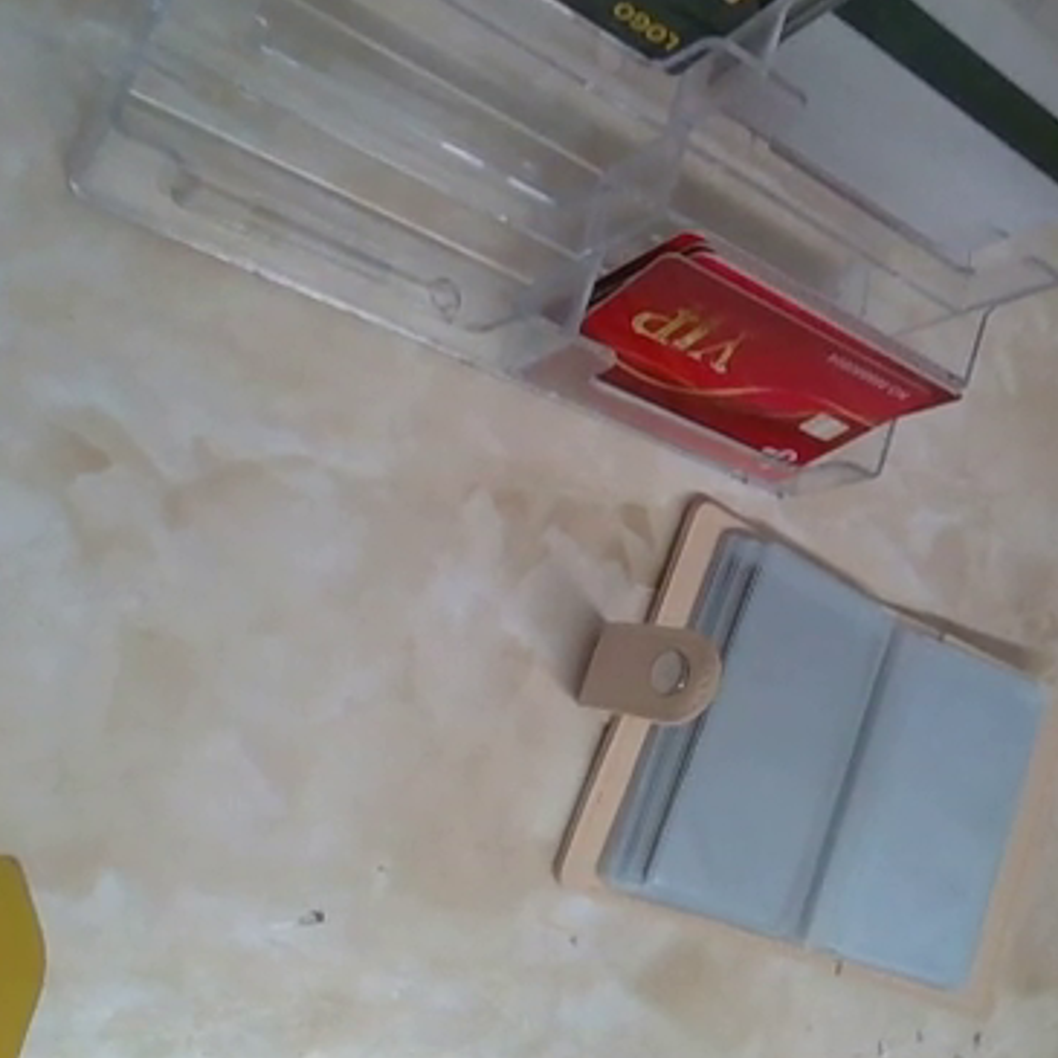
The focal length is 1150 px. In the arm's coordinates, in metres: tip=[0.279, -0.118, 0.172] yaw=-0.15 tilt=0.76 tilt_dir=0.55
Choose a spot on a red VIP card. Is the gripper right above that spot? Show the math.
Red VIP card: at (711, 343)
Where the gripper would land: (126, 682)
Offset right in the picture ≈ 0.116 m
Offset up in the picture ≈ 0.072 m
Picture right, in the arm's axes = (cos(yaw), sin(yaw)) = (cos(-0.15), sin(-0.15)) = (0.989, -0.149)
Picture up, in the arm's axes = (-sin(yaw), cos(yaw)) = (0.149, 0.989)
Move = offset right × picture right + offset up × picture up = 0.116 × (0.989, -0.149) + 0.072 × (0.149, 0.989) = (0.125, 0.054) m
Target = tip + move = (0.279, -0.118) + (0.125, 0.054) = (0.404, -0.064) m
Length of the move = √(0.125² + 0.054²) = 0.136 m
Lined up (within 0.02 m)? 0.136 ≥ 0.02, so no
